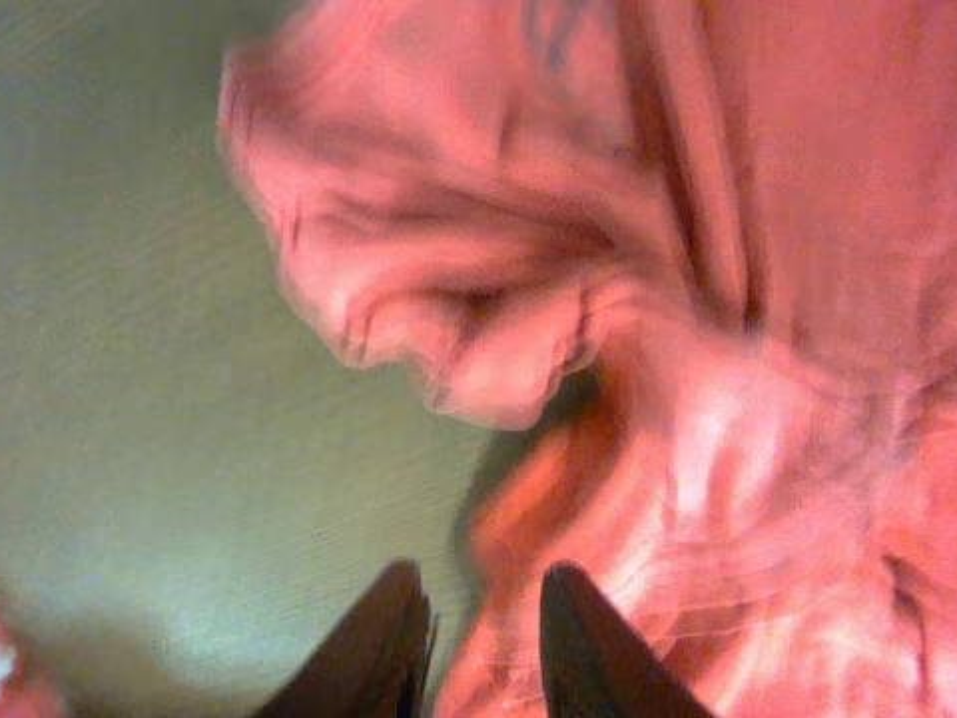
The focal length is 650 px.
Operator: What's the spacing between the jaw tips and the coral cloth @ (706,198)? In m, please. Roughly is fine. Leave out the unit.
Robot: 0.15
